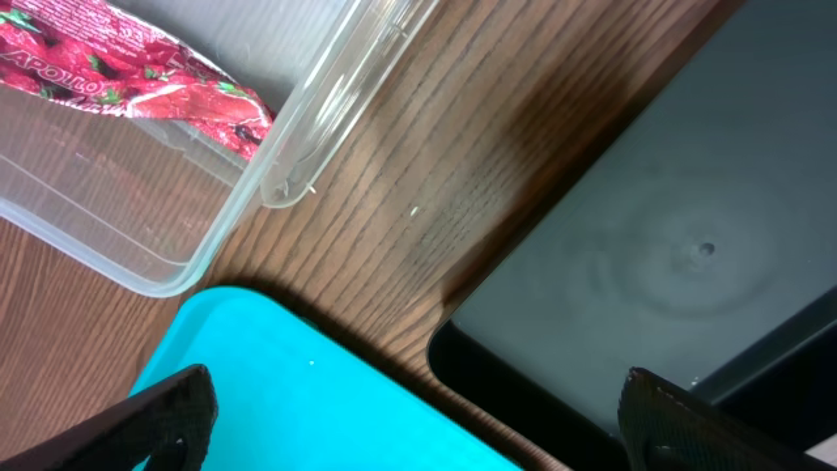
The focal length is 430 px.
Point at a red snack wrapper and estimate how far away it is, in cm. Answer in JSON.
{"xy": [118, 66], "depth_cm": 19.3}
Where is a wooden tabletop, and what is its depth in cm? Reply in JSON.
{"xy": [419, 156], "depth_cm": 22.6}
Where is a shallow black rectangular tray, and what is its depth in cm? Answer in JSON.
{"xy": [680, 249], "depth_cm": 22.3}
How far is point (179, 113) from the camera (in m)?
0.197
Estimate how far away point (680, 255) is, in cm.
22.5
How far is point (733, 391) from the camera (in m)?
0.249
